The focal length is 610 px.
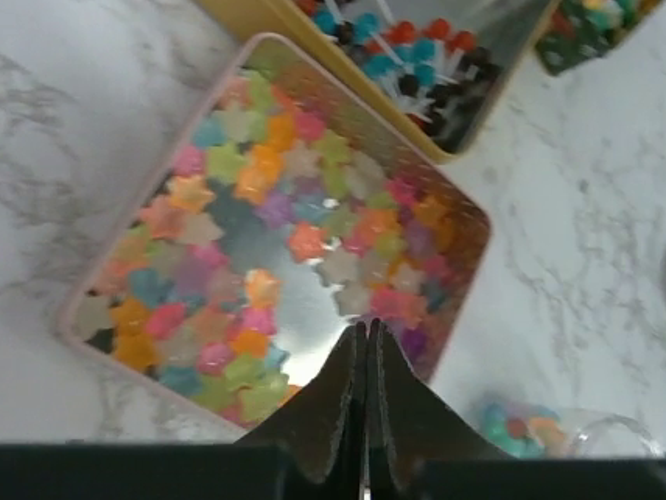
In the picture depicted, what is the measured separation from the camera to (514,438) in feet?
1.229

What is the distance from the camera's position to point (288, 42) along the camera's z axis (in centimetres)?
30.1

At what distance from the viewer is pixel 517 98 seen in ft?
1.448

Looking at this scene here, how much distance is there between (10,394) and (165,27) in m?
0.194

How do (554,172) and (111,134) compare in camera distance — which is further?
(554,172)

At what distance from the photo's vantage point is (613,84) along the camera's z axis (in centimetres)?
49.7

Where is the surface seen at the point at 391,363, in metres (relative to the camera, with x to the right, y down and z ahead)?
(0.011, 0.021, 0.110)

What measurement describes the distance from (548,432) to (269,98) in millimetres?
269

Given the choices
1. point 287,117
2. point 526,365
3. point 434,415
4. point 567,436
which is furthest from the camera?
point 526,365

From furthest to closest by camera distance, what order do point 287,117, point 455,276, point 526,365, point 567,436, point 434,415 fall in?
point 526,365
point 567,436
point 455,276
point 287,117
point 434,415

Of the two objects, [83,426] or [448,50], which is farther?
[448,50]

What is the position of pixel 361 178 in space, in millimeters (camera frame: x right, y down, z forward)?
(17, -41, 354)

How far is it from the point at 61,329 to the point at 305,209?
0.135 metres

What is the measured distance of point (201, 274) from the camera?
0.308 m

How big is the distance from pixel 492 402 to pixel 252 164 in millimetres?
221

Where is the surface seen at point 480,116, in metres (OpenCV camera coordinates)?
(0.086, -0.078, 0.353)

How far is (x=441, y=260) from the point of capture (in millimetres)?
367

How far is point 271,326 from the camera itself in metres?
0.324

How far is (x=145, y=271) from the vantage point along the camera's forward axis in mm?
294

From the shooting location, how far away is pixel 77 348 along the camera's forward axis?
0.921 ft

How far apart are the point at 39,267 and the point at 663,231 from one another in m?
0.476

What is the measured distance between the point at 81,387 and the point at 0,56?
155 millimetres

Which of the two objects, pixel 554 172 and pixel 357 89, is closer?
pixel 357 89
